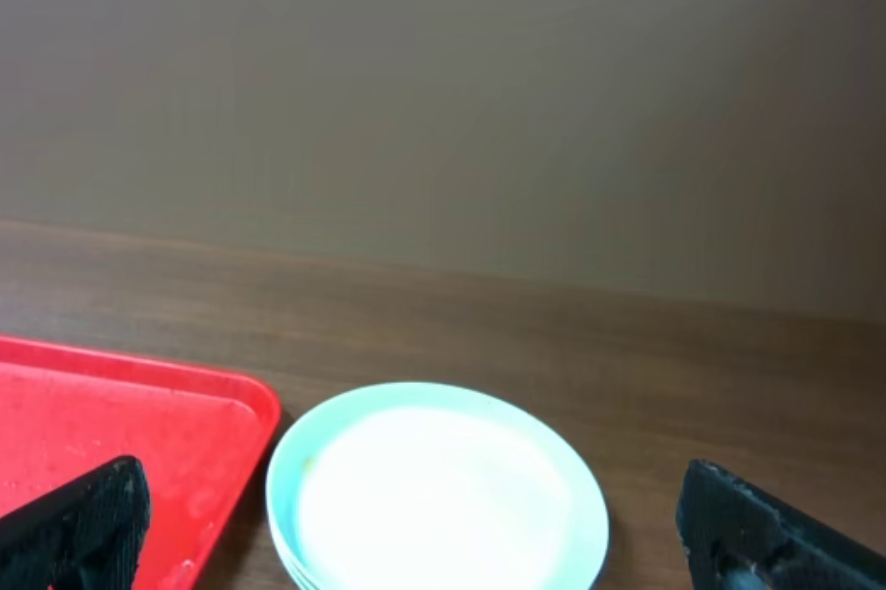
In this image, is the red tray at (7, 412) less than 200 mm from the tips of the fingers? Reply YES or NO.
NO.
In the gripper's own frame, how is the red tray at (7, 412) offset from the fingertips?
Left: 265 mm, down: 153 mm, forward: 214 mm.
